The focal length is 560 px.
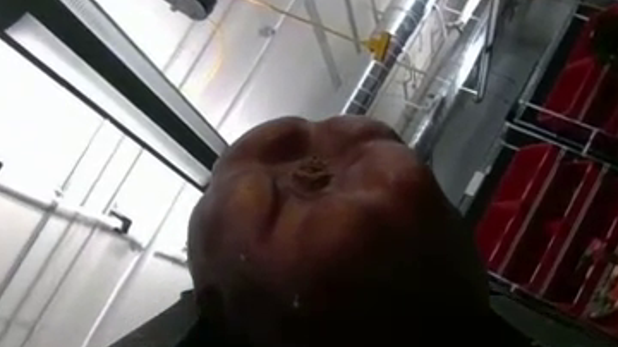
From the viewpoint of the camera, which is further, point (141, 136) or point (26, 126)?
point (26, 126)

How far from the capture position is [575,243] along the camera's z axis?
3577mm

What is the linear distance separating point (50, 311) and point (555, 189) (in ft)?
10.933

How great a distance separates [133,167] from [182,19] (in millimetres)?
839

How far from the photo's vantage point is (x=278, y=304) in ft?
0.270

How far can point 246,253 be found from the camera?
0.084m

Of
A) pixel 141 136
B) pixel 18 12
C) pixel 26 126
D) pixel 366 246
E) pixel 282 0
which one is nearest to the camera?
pixel 366 246

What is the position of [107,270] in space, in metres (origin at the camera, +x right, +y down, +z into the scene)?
(-1.216, 0.584, 3.230)

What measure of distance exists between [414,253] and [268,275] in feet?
0.074

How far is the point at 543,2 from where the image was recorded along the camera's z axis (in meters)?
5.048

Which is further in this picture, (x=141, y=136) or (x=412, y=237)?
(x=141, y=136)

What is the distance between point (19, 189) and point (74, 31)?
154.7cm

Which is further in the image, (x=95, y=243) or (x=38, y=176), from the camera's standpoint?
(x=95, y=243)

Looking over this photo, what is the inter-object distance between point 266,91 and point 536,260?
2.180 metres

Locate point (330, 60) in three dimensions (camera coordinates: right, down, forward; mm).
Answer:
(153, -838, 4254)

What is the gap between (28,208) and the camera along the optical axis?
2607 mm

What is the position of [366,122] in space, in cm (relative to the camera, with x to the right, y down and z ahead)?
(1.0, -0.9, 10.4)

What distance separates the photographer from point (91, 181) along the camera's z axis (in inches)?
111.90

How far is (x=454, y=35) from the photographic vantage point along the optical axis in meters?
4.883

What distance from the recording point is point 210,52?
3.110m

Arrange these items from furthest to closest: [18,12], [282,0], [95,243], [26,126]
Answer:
[282,0]
[95,243]
[26,126]
[18,12]

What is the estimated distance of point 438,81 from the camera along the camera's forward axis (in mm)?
4985

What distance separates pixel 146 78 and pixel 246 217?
4.991ft
